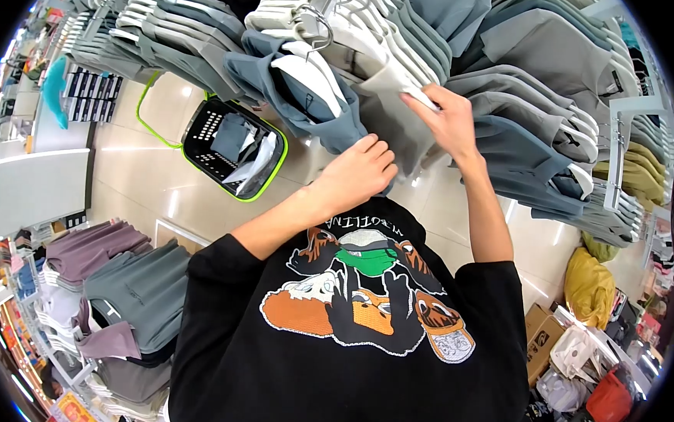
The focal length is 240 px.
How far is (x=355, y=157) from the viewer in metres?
0.331

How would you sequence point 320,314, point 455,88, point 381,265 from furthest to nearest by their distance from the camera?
point 455,88
point 381,265
point 320,314

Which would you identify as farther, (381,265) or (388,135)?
(388,135)

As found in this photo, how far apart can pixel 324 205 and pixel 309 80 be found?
17.3cm

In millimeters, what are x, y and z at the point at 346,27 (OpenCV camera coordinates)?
(14, -220, 222)

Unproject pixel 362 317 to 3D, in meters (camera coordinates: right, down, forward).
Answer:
(0.026, 0.104, 0.214)

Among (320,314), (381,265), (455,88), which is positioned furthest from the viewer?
(455,88)

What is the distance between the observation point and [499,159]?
1.685 ft

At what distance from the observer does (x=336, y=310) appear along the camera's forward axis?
23.6 centimetres

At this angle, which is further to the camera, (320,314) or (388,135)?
(388,135)

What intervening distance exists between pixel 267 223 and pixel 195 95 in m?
1.704

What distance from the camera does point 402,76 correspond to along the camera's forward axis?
0.274 meters

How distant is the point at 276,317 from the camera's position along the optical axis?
0.226 meters

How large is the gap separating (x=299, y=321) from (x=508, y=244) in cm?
35.6

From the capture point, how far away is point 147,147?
1309 mm

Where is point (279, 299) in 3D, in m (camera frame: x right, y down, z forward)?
(-0.066, 0.102, 0.256)

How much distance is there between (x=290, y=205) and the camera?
0.319m

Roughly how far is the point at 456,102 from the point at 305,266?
1.056 feet

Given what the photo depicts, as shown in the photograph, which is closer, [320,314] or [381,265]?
[320,314]

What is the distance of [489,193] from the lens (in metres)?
0.320

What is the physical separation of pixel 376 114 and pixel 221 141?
38.42 inches

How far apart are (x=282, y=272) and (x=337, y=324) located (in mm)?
127

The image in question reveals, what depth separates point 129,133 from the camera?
128.1 cm
